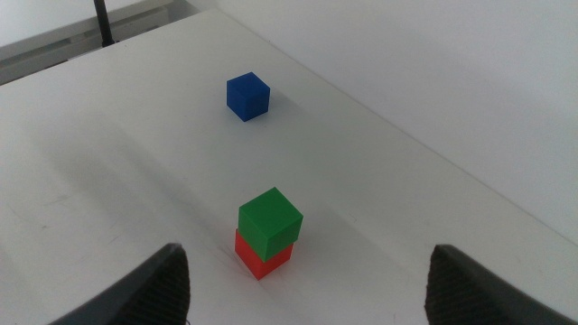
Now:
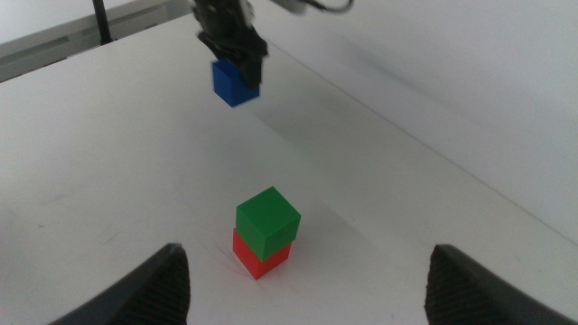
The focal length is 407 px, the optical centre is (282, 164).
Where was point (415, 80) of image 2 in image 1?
[416, 82]
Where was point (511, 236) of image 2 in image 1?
[512, 237]
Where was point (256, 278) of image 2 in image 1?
[259, 278]
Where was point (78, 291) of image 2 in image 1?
[80, 291]
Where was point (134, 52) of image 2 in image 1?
[135, 54]
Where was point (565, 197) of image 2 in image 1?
[566, 197]
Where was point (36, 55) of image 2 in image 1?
[38, 57]
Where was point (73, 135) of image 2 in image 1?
[76, 137]
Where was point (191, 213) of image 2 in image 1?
[194, 214]
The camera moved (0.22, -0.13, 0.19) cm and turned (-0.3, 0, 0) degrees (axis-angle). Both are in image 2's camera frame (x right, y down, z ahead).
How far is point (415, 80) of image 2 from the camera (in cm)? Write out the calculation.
Match in image 1: (416, 82)
Lens distortion: small
Corrected for the turn = (416, 82) rotated by (0.3, 0, 0) degrees = (416, 80)
Parallax in x = 416 - 415 = 1 px, too small to triangulate
Depth: about 64.0 cm
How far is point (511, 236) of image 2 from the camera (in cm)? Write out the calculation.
Match in image 1: (512, 237)
Lens distortion: small
Corrected for the turn = (512, 237) rotated by (0.3, 0, 0) degrees = (512, 235)
Parallax in x = 512 - 511 = 1 px, too small to triangulate
Depth: about 58.0 cm
